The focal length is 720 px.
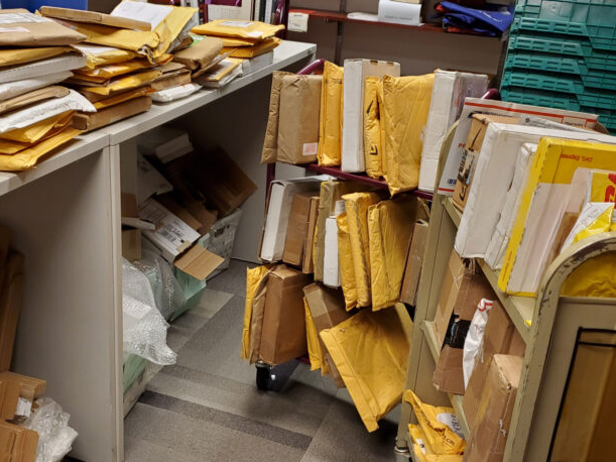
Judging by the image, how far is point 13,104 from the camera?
1324mm

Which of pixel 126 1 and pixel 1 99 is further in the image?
pixel 126 1

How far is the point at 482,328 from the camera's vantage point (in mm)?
1475

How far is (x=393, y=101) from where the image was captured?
6.19ft

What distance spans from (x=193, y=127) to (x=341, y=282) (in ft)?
4.24

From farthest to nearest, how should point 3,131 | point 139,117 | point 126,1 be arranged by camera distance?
point 126,1
point 139,117
point 3,131

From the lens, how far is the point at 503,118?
1.52 metres

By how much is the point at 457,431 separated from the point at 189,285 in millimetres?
1281

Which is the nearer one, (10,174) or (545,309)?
(545,309)

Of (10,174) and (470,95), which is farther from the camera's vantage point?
(470,95)

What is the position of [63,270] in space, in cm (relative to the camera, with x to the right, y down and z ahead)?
(-59, 10, 172)

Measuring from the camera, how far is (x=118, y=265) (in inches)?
67.2

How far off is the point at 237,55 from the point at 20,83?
3.71 ft

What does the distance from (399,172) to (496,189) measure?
1.90 ft

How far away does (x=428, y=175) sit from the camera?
1.92 metres

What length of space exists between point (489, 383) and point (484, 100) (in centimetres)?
71

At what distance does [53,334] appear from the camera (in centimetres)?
180

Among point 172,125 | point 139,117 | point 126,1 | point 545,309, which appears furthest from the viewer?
point 172,125

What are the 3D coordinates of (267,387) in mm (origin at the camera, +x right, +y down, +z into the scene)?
(-132, 512, 2333)

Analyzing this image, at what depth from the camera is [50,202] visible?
1.66m

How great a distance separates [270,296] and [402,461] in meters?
0.59

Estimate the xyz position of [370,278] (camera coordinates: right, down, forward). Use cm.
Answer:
(17, 13, 201)

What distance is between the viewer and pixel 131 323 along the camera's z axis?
199cm
